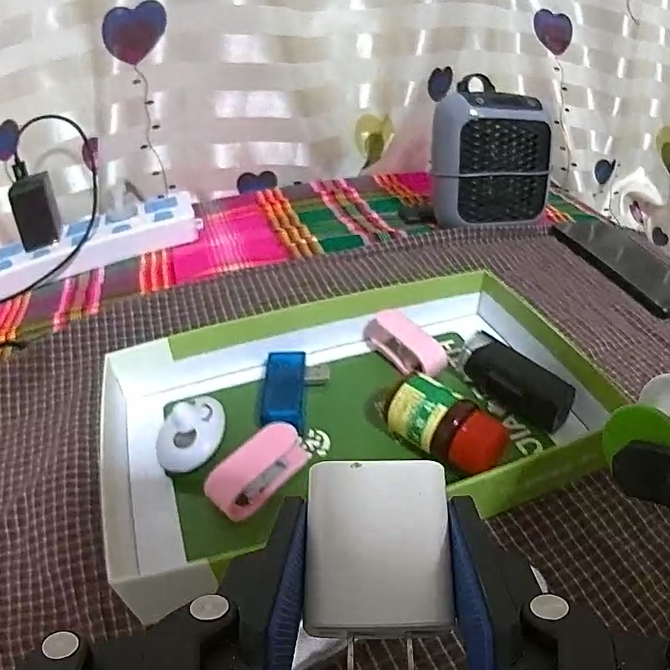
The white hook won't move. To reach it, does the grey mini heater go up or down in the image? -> down
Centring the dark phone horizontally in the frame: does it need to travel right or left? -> left
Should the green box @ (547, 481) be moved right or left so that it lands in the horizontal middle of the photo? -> left
